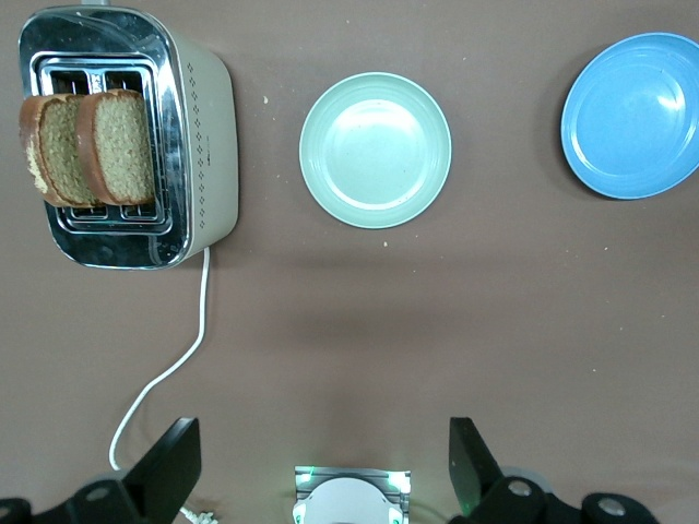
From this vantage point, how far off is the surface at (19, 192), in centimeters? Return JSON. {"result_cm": 60.9}
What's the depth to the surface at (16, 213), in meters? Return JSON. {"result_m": 0.617}
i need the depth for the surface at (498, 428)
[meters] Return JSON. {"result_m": 0.685}
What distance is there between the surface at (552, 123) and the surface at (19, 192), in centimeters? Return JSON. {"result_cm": 75.5}
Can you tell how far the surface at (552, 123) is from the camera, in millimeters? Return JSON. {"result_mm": 556}
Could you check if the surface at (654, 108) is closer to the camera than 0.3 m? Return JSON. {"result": false}
